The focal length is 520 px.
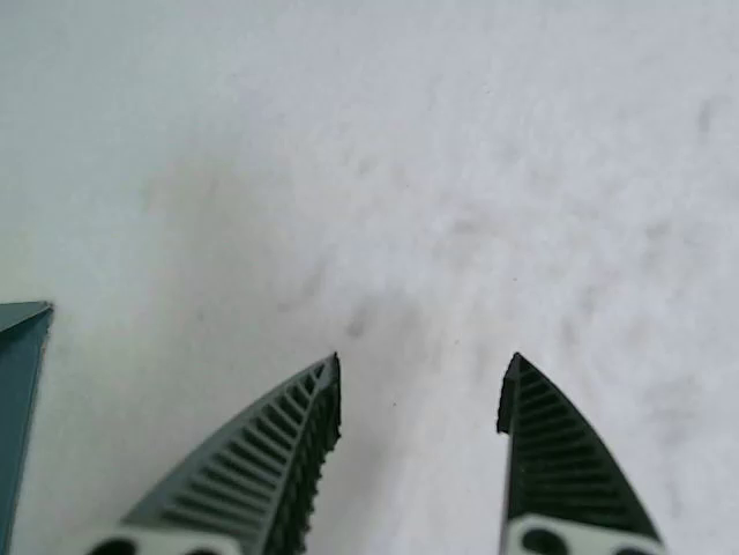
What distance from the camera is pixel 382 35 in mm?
184

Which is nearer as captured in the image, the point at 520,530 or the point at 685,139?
the point at 520,530

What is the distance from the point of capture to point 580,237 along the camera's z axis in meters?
0.156

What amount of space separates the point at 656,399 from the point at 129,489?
15.3cm

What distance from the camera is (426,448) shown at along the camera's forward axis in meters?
0.148

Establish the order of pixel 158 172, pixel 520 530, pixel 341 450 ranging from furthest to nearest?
pixel 158 172
pixel 341 450
pixel 520 530

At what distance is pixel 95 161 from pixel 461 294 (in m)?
0.138

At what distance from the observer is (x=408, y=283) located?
0.161 metres

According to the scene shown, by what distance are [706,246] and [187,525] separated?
15.0cm

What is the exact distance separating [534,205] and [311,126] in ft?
0.256

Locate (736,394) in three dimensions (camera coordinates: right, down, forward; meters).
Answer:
(0.101, 0.033, 0.139)

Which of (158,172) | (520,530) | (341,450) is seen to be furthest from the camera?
(158,172)

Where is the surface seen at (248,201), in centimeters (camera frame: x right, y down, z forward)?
(-3.6, -2.3, 17.7)

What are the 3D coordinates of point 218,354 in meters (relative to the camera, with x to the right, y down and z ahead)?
(-0.043, 0.026, 0.164)

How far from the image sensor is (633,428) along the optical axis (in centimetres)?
14.1

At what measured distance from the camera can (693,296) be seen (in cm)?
14.7

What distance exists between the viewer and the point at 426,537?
142 millimetres

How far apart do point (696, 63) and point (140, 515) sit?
0.189 m

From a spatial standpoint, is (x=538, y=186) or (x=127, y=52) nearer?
(x=538, y=186)

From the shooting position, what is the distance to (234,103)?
0.187 meters

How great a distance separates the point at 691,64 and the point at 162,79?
178 mm

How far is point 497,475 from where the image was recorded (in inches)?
5.62
